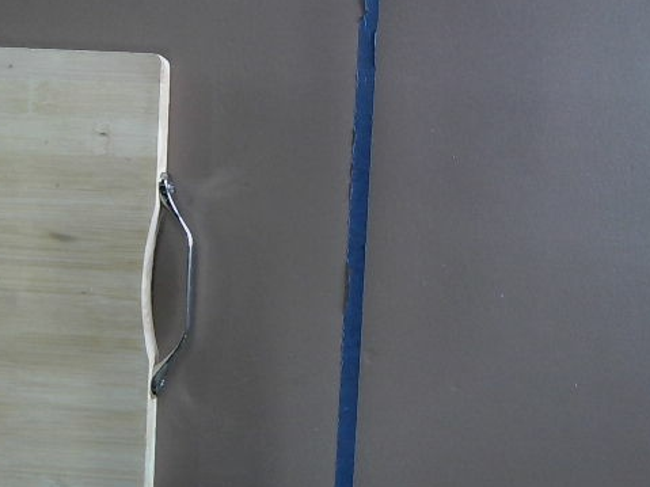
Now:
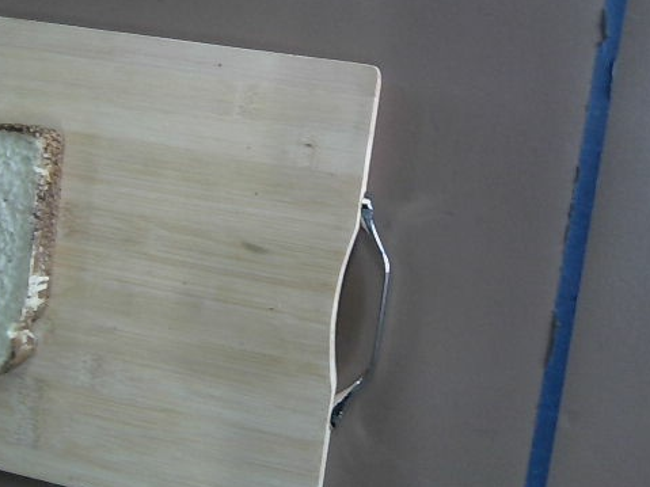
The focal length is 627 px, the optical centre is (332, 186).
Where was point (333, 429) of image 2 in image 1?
[157, 397]
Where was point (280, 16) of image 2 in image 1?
[69, 16]
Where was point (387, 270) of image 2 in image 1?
[190, 243]
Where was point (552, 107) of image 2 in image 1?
[326, 79]
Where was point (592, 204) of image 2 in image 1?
[369, 162]
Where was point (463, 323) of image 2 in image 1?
[268, 283]
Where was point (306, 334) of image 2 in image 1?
[119, 312]
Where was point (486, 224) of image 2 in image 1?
[279, 190]
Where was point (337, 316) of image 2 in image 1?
[151, 292]
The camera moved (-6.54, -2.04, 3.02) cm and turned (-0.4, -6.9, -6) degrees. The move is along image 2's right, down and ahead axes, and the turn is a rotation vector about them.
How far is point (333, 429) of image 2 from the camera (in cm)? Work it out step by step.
Match in image 1: (157, 397)
Lens distortion: small
Corrected for the turn = (157, 397) rotated by (0.4, 6.9, 6) degrees = (216, 371)
Disparity in x = 216 - 333 = -117 px
Pixels from centre = 216 - 332 = -116 px
Depth = (focal length * move right - pixels from centre * move ahead) / disparity = (627 * (-6.54) - (-116) * 3.02) / (-117) = (-4100.58 - (-350.32)) / (-117) = -3750.26 / (-117) = 32.1 cm
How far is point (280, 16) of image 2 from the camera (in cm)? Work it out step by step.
Match in image 1: (69, 16)
Lens distortion: small
Corrected for the turn = (69, 16) rotated by (0.4, 6.9, 6) degrees = (172, -4)
Disparity in x = 172 - 280 = -108 px
Pixels from centre = 172 - 332 = -160 px
Depth = (focal length * move right - pixels from centre * move ahead) / disparity = (627 * (-6.54) - (-160) * 3.02) / (-108) = (-4100.58 - (-483.2)) / (-108) = -3617.38 / (-108) = 33.5 cm
